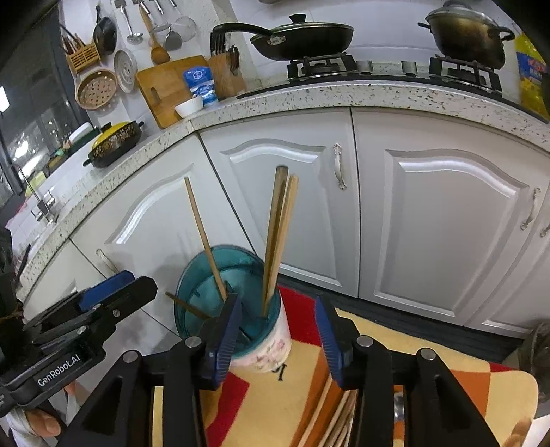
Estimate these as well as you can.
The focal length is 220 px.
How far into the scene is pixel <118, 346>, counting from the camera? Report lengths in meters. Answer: 0.442 meters
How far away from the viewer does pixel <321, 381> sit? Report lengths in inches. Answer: 8.5 inches
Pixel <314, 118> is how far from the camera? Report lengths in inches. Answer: 15.4 inches
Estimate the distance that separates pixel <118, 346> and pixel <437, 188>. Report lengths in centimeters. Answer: 89.8 centimeters
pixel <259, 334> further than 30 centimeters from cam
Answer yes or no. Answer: No
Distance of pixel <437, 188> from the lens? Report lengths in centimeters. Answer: 33.5 centimeters
